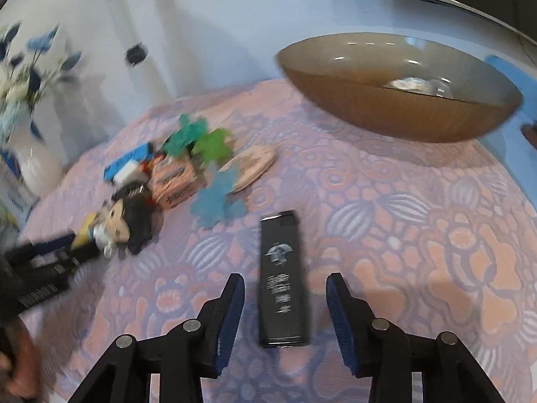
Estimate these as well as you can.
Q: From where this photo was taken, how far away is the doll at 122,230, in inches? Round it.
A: I'd estimate 6 inches.
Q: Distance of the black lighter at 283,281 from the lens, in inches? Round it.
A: Roughly 5 inches from the viewpoint.
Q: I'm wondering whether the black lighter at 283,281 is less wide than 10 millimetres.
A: no
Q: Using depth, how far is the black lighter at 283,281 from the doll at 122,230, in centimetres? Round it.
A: It's about 13 centimetres.
